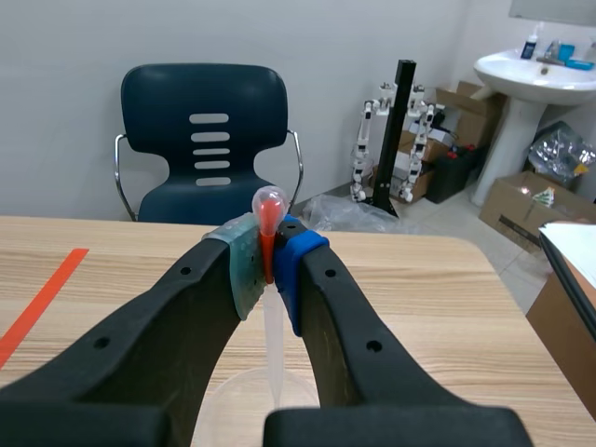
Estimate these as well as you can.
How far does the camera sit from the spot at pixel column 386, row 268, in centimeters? Estimated at 47.7 centimeters.
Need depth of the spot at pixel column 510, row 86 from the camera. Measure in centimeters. Depth: 177.4 centimeters.
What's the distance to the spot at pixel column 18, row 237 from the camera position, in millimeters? Approximately 467 millimeters.
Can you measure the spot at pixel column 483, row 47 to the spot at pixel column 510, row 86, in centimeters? 41.0 centimeters or so.
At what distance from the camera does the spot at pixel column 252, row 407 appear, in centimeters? The spot at pixel column 252, row 407 sits about 29.8 centimeters away.
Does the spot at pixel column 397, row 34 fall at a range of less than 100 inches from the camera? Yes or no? yes
